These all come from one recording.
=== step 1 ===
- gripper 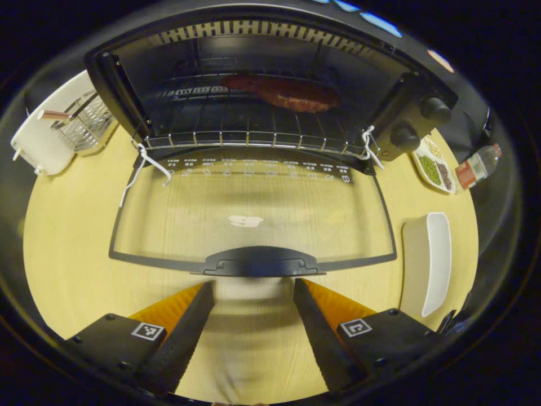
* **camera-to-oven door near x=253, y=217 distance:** 0.178 m.
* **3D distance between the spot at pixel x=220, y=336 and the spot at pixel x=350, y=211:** 0.208 m.
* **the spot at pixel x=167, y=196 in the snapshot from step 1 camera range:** 0.174 m.
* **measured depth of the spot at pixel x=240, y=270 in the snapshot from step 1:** 0.138 m.
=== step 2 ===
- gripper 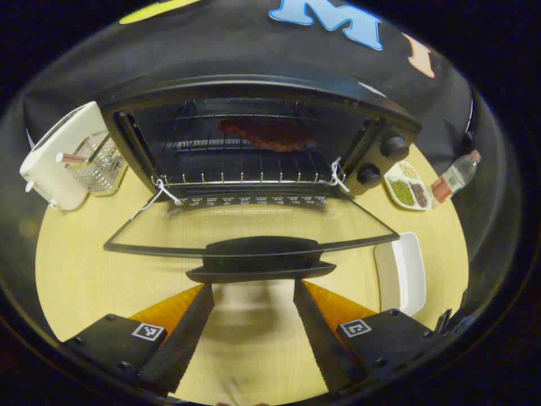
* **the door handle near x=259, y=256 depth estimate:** 0.113 m.
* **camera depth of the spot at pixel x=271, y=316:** 0.174 m.
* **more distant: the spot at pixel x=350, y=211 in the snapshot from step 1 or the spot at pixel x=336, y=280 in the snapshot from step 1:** The spot at pixel x=350, y=211 in the snapshot from step 1.
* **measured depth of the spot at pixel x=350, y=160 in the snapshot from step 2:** 0.220 m.
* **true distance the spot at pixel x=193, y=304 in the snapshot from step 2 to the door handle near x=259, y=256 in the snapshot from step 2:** 0.061 m.
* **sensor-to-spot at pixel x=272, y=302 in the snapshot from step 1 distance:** 0.148 m.
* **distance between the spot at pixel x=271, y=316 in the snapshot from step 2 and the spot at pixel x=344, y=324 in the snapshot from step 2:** 0.136 m.
